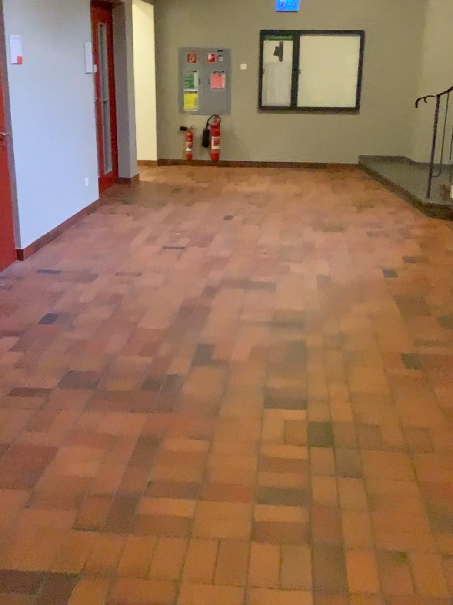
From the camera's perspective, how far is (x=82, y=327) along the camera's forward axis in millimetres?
4110

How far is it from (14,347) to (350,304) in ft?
6.87

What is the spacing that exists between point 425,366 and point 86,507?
76.0 inches

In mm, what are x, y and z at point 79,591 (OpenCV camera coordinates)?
(-432, 849, 2101)

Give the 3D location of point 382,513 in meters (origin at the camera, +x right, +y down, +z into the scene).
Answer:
(0.55, 0.74, 2.46)

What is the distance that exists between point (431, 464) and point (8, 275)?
11.1 ft

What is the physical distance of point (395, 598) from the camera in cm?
208

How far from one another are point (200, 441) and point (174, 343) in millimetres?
1057

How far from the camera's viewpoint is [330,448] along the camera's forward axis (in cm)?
287

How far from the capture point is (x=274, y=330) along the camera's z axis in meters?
4.10

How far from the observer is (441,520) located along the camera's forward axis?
7.95 ft

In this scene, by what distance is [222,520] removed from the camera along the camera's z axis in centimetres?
243

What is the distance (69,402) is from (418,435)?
1.56 meters

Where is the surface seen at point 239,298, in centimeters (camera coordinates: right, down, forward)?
(9, -3, 463)

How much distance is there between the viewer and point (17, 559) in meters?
2.23

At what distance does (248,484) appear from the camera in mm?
2636

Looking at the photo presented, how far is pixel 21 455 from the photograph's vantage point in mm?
2794
